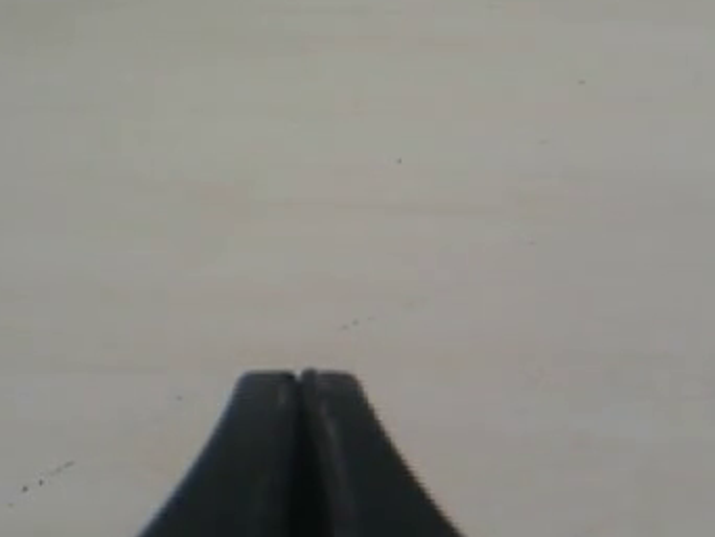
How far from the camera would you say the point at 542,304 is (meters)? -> 0.394 m
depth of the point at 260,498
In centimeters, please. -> 8.9 cm
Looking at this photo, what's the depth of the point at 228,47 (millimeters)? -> 545 mm
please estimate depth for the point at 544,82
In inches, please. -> 20.4 in
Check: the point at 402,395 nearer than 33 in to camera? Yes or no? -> yes
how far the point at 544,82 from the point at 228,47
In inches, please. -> 6.6 in
